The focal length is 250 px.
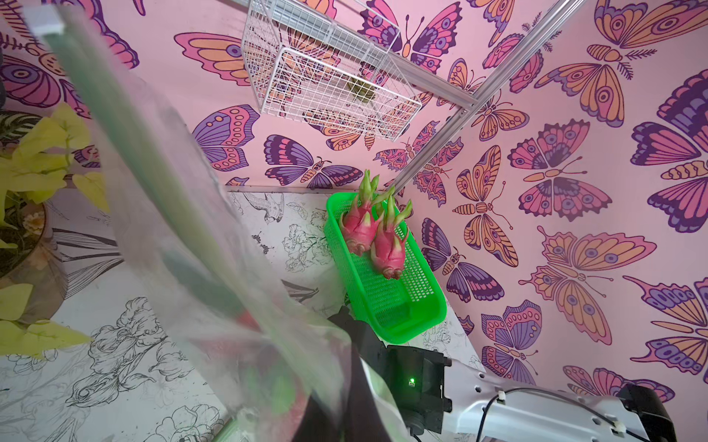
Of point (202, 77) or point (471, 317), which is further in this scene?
point (471, 317)

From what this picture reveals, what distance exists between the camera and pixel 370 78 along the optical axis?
1.744 ft

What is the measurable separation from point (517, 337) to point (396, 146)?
633mm

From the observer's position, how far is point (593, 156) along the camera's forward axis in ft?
1.851

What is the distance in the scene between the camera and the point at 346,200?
694 millimetres

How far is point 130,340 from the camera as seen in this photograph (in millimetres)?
382

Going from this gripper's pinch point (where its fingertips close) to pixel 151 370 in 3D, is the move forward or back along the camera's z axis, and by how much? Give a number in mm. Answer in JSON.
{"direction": "forward", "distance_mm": 280}

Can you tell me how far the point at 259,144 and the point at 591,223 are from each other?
79.4cm

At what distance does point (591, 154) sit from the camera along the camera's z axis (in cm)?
56.7

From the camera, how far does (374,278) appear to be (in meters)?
0.700

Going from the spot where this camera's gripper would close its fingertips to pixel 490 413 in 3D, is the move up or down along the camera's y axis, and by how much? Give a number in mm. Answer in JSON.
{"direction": "down", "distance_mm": 152}

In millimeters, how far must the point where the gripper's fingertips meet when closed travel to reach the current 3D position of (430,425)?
266

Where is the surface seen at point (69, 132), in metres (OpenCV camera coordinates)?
(-0.278, -0.081, 0.252)

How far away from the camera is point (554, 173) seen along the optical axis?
0.620 metres

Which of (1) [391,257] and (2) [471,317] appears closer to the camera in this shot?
(1) [391,257]

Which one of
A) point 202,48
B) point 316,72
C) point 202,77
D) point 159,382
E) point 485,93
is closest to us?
point 159,382

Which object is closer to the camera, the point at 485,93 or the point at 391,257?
the point at 391,257

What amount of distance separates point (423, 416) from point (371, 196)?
0.478 metres

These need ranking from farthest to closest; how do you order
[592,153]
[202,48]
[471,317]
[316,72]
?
[471,317], [592,153], [316,72], [202,48]

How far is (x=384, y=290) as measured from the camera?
0.692 m

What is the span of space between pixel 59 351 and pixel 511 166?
0.981m

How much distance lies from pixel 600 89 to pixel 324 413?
2.690ft

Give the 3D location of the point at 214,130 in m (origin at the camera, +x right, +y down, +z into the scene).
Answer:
(-0.267, -0.167, 0.519)

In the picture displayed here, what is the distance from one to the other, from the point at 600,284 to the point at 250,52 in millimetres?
861

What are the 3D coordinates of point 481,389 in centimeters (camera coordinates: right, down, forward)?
(16.3, 18.9, 28.9)

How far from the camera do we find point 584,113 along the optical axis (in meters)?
0.572

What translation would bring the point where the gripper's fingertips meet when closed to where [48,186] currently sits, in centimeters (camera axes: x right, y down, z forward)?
(-28.4, -7.7, 14.4)
